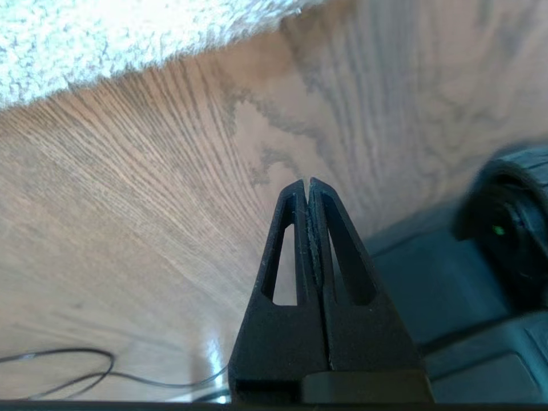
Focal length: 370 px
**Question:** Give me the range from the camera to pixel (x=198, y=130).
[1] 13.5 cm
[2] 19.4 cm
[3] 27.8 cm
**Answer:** 3

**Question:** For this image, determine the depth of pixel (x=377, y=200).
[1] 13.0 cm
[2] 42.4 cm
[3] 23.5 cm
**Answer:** 2

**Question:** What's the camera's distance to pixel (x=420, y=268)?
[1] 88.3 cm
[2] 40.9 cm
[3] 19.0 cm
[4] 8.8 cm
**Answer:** 2

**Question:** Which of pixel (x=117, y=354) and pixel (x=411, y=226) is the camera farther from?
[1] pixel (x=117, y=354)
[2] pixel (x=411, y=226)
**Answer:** 1

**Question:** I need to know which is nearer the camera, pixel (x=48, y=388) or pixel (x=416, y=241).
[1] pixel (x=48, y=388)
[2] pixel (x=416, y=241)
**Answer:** 2

